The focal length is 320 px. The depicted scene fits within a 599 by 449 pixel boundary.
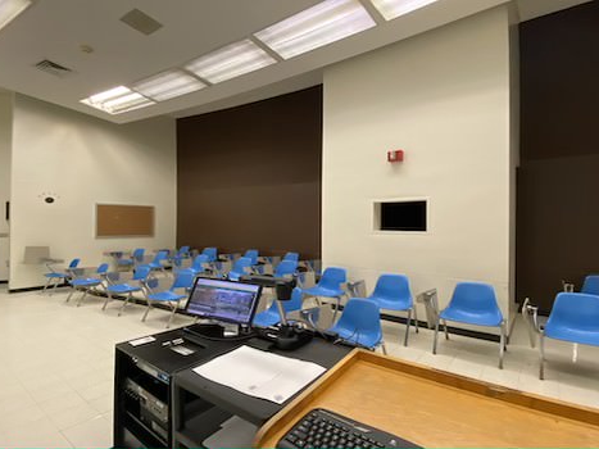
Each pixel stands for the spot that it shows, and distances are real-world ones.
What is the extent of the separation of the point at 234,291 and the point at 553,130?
5510 millimetres

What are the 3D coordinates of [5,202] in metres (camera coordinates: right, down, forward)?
(-7.19, -0.55, 7.88)

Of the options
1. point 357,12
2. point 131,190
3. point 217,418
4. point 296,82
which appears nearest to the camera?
point 217,418

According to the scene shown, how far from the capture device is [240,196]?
27.5 feet

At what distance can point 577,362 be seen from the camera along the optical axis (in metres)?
3.38

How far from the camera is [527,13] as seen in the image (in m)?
4.57

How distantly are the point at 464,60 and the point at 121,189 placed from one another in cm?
834

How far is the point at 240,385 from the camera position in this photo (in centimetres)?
128

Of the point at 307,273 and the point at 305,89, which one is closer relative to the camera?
the point at 307,273

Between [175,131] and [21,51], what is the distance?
5327mm

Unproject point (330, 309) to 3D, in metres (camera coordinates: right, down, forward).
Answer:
(0.31, 0.86, 3.27)

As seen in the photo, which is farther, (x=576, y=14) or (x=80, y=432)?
(x=576, y=14)

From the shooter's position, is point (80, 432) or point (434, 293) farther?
point (434, 293)

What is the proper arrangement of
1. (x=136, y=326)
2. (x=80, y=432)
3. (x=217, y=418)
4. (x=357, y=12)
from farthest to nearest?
(x=136, y=326)
(x=357, y=12)
(x=80, y=432)
(x=217, y=418)

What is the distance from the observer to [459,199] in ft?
14.2

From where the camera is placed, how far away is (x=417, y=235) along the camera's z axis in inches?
184

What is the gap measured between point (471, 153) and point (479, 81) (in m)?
0.92

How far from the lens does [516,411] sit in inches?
43.7

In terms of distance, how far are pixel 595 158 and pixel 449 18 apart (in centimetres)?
297

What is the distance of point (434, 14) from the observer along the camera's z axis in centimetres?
382

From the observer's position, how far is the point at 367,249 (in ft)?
16.8

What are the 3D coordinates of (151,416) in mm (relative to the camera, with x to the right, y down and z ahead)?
(-746, 969, 1632)

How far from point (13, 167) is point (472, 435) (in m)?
9.01
